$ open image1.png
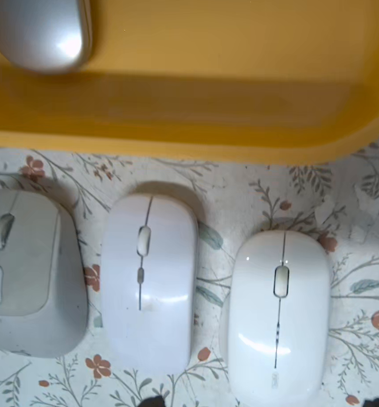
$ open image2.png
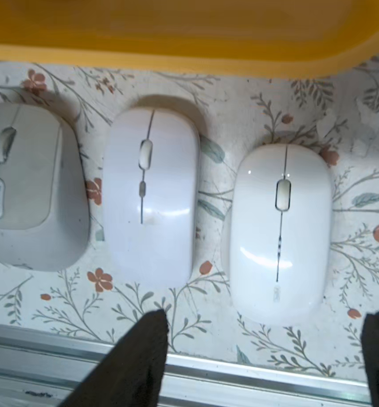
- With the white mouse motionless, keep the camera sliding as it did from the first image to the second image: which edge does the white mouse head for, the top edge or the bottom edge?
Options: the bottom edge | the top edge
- the top edge
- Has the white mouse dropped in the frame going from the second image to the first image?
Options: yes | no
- yes
